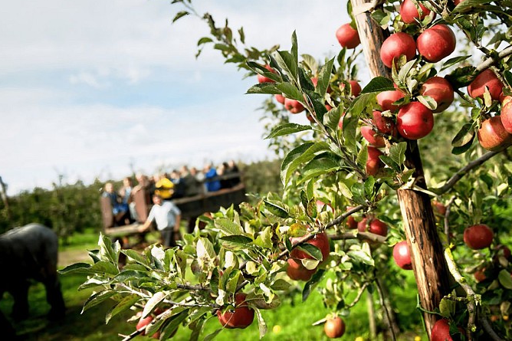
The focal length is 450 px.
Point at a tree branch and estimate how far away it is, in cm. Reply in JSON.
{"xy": [464, 172], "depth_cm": 97.4}
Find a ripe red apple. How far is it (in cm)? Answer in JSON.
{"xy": [436, 43], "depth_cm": 79.3}
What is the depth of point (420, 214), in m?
0.90
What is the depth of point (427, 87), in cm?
79.4
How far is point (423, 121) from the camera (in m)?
0.79
